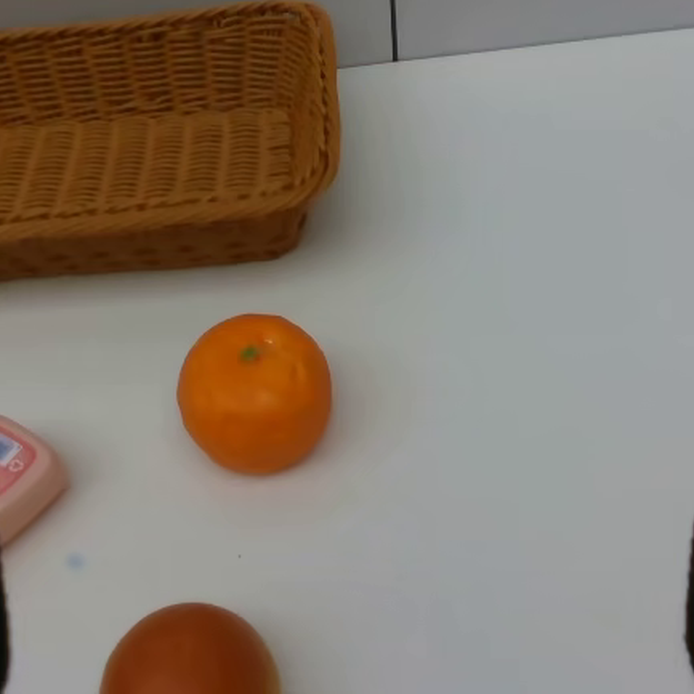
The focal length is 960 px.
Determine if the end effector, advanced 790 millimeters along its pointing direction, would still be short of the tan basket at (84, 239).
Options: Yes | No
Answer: No
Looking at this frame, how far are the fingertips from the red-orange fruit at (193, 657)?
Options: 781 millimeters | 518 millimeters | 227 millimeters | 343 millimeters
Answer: 227 millimeters
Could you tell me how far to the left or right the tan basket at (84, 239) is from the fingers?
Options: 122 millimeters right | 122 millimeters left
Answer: 122 millimeters left
